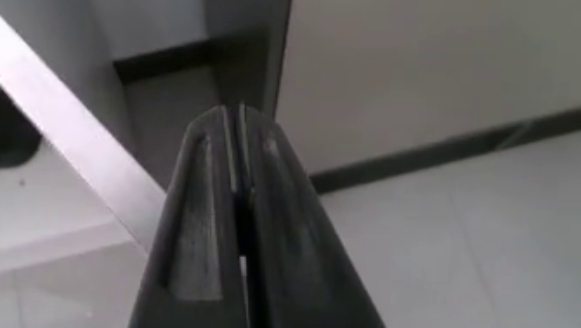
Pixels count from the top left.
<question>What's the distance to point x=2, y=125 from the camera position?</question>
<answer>56.7 cm</answer>
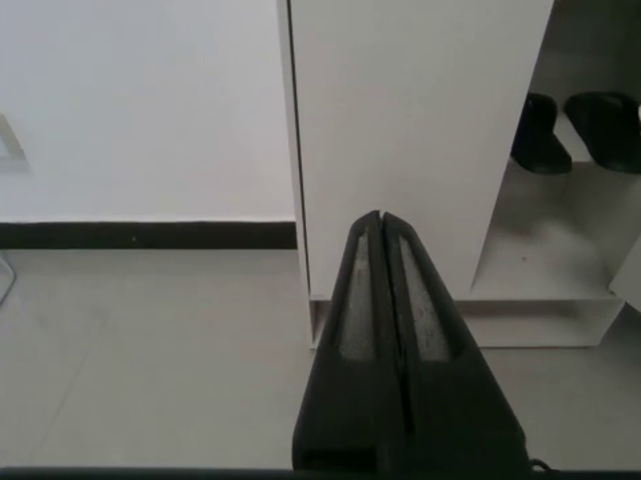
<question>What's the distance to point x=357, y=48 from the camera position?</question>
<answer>46.5 cm</answer>
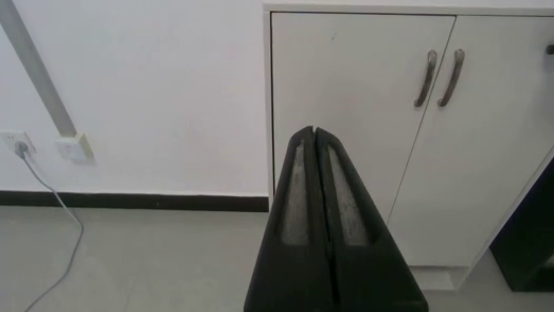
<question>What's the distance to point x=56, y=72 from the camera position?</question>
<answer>91.0 cm</answer>
